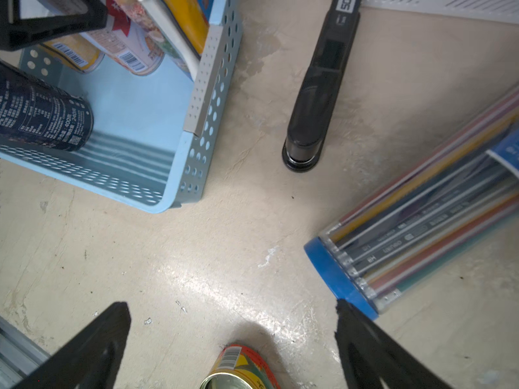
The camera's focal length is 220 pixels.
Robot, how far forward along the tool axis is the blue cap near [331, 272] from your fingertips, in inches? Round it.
2 inches
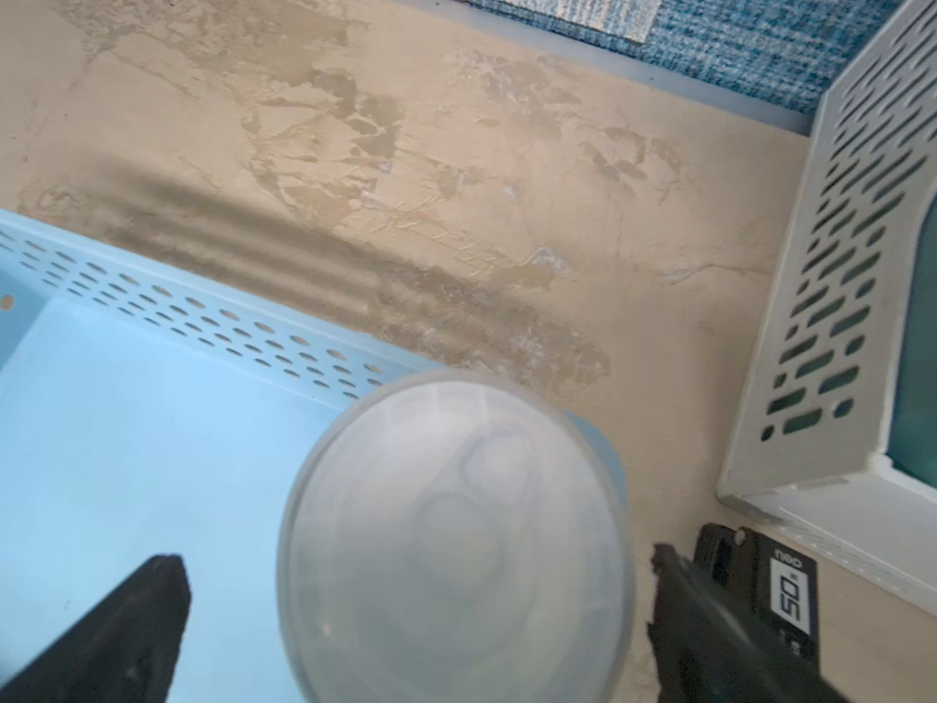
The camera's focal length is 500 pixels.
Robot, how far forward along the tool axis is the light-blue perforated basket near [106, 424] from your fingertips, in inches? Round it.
5 inches
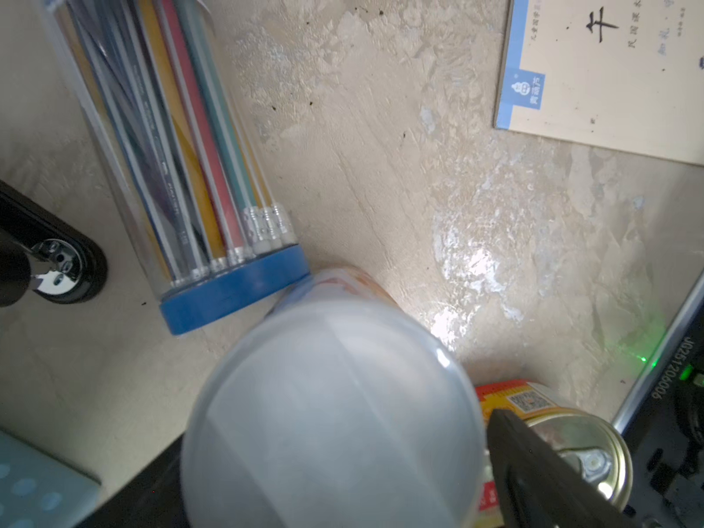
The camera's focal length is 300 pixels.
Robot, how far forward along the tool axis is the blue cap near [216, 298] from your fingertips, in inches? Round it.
1 inch
